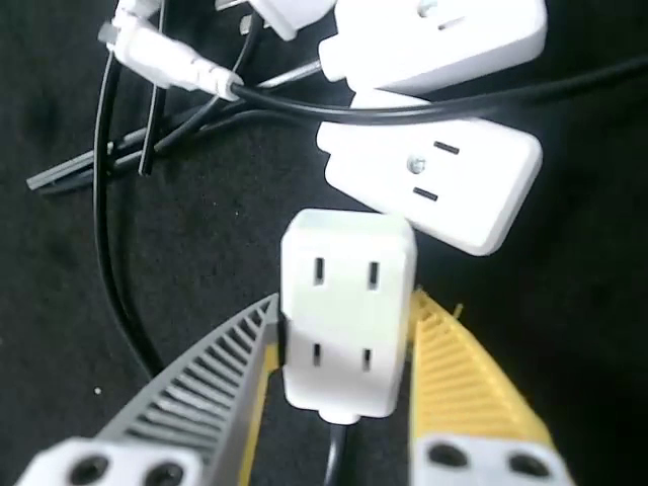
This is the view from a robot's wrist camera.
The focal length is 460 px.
Does the white outlet socket at (349, 315) surpass 20 millimeters in width? (Y/N)
Y.
What is the longest dimension of the white outlet socket at (349, 315)? Give it in millimeters. Digits only.
56
